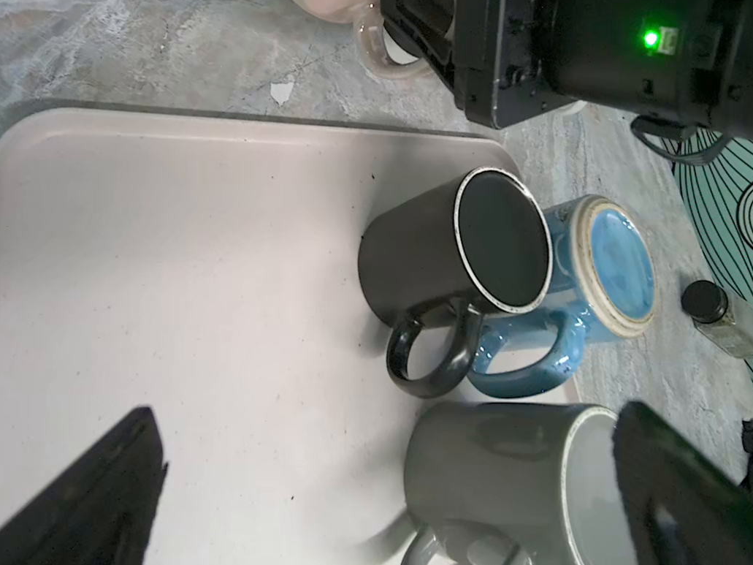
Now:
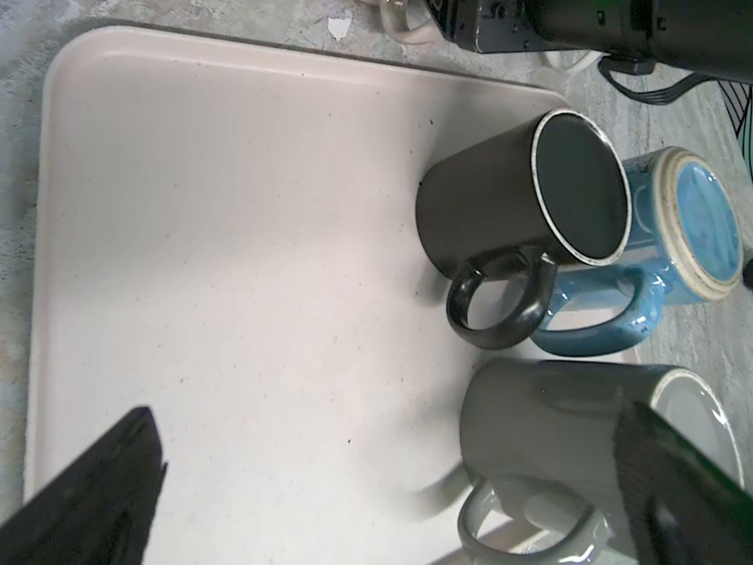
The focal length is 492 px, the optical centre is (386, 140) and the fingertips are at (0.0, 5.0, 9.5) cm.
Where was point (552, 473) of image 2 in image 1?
[489, 516]
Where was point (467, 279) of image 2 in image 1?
[406, 330]
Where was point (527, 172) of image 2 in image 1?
[451, 230]
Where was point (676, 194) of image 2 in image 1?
[591, 240]
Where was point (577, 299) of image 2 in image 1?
[513, 340]
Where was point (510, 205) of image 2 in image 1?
[440, 259]
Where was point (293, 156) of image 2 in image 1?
[235, 220]
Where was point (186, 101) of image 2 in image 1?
[128, 173]
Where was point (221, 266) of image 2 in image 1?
[163, 333]
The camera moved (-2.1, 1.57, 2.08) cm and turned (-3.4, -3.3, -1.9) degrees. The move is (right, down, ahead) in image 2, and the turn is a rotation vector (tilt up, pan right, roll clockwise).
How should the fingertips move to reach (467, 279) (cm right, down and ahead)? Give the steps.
In image 1: (406, 330)
Lens distortion: small
With the camera's turn undone = (406, 330) rotated by (3.4, 3.3, 1.9) degrees = (428, 299)
Disparity in x = 428 − 467 = -39 px
Pixels from centre = 428 − 386 = 42 px
Depth = (focal length × move right − pixels from centre × move ahead) / disparity = (492 × (-2.1) − 42 × 2.08) / (-39) = (-1033.2 − 87.36) / (-39) = -1120.56 / (-39) = 28.7 cm
Right of the camera ≈ 4.7 cm
Down from the camera ≈ 7.6 cm
Offset = (right, down, depth) − fingertips = (4.7, 7.6, 28.7) − (0.0, 5.0, 9.5) = (4.7, 2.6, 19.2) cm
Would closing now pinch that exact spot? no
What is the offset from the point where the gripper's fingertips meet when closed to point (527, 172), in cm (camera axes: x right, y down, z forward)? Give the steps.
In image 1: (451, 230)
Lens distortion: small
With the camera's turn undone = (451, 230) rotated by (3.4, 3.3, 1.9) degrees = (477, 203)
Disparity in x = 477 − 527 = -50 px
Pixels from centre = 477 − 386 = 91 px
Depth = (focal length × move right − pixels from centre × move ahead) / disparity = (492 × (-2.1) − 91 × 2.08) / (-50) = (-1033.2 − 189.28) / (-50) = -1222.48 / (-50) = 24.4 cm
Right of the camera = (x − centre x) × depth / focal length = (527 − 386) × 24.4 / 492 = 7.0 cm
Down from the camera = (y − centre y) × depth / focal length = (172 − 140) × 24.4 / 492 = 1.6 cm
Offset = (right, down, depth) − fingertips = (7.0, 1.6, 24.4) − (0.0, 5.0, 9.5) = (7.0, -3.4, 14.9) cm
Would closing now pinch that exact spot? no
